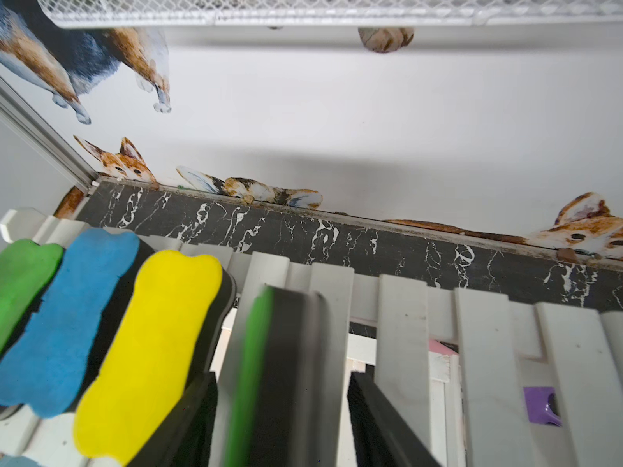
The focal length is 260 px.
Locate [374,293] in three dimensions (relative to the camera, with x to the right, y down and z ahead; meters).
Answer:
(0.028, 0.026, 0.124)

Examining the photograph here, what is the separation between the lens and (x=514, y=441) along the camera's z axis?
0.312ft

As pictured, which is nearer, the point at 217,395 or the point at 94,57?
the point at 217,395

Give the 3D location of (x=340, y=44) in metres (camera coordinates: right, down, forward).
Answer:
(0.028, -0.179, 0.273)

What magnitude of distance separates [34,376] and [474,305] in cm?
17.5

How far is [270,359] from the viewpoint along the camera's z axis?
0.312 feet

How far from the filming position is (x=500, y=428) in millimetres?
97

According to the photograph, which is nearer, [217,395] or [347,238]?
[217,395]

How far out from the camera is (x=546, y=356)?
111mm

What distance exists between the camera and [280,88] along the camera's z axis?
12.64 inches

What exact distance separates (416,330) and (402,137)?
0.289 metres

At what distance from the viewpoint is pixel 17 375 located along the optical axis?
87 millimetres

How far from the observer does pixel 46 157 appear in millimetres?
479

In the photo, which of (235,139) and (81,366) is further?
(235,139)

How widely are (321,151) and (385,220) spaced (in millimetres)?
179

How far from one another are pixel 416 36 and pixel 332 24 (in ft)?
0.538

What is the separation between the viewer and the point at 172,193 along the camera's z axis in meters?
0.523
